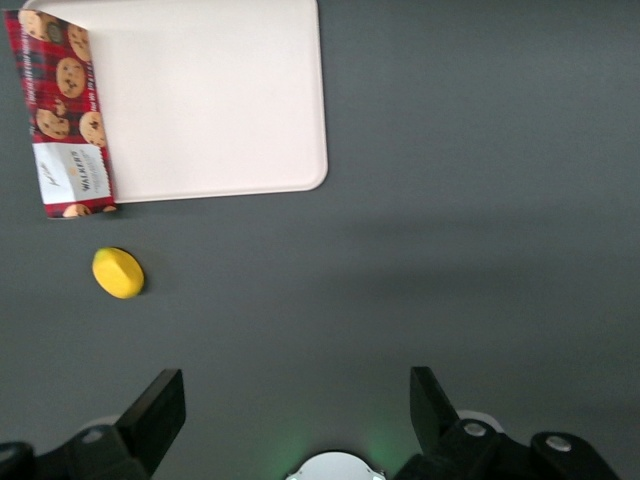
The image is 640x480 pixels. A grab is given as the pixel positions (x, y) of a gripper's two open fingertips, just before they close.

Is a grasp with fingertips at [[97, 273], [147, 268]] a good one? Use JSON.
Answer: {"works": true}

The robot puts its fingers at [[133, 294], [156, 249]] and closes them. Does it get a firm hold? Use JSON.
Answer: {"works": false, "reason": "slips"}

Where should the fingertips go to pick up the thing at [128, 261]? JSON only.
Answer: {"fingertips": [[120, 300], [143, 255]]}

